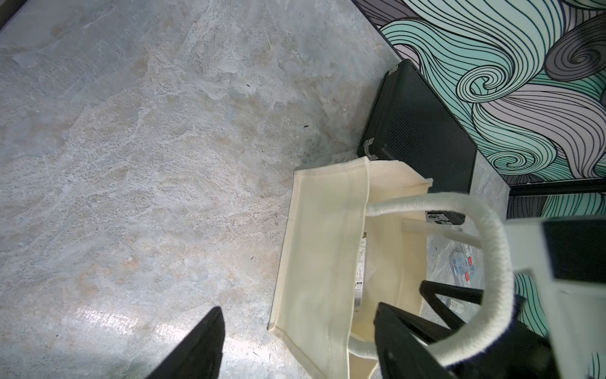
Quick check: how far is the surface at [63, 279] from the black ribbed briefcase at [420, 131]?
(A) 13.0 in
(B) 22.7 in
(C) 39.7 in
(B)

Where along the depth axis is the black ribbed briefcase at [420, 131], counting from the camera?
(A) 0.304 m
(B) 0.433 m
(B)

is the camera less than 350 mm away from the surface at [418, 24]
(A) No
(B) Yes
(A)

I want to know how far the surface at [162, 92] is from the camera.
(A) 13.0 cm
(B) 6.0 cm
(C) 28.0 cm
(C)

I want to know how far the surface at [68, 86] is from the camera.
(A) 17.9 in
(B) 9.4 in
(B)

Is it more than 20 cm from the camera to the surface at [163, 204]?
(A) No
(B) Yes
(B)

